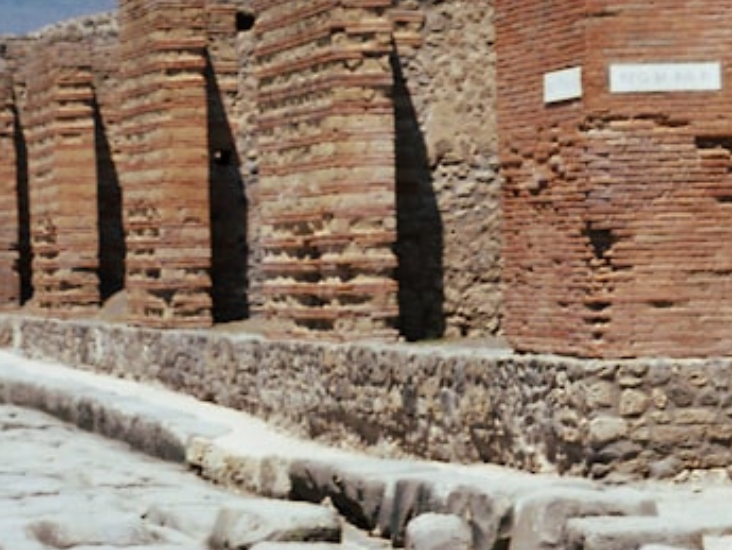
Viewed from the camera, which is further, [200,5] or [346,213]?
[200,5]

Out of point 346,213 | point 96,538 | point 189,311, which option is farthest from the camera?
point 189,311

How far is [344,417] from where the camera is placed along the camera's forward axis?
1178cm

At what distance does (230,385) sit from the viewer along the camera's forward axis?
1372 centimetres

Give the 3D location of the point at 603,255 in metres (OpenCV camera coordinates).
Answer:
(1.06, -0.09, 10.13)

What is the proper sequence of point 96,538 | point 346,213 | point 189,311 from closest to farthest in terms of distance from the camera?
point 96,538 → point 346,213 → point 189,311

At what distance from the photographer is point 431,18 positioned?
13.5m

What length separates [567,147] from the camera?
10.2m

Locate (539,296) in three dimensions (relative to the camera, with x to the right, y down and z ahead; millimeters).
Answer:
(804, 96, 10516)

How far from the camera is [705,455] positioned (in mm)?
9664

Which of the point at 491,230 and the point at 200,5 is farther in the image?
the point at 200,5

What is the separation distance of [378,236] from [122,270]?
7.26 metres

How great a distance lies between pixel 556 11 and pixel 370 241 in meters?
2.47

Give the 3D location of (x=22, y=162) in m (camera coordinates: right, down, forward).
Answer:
(-3.28, -1.07, 21.29)

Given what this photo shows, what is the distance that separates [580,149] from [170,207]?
625 cm

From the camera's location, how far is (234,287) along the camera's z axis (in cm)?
1678

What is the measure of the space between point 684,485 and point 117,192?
33.8ft

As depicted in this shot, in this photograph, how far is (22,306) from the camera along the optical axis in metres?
20.8

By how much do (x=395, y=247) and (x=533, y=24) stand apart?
2.58 m

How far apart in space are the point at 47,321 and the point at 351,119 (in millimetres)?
6377

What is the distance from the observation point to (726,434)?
969 centimetres

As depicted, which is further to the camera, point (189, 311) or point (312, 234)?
point (189, 311)

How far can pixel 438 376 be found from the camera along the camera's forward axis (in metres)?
10.8
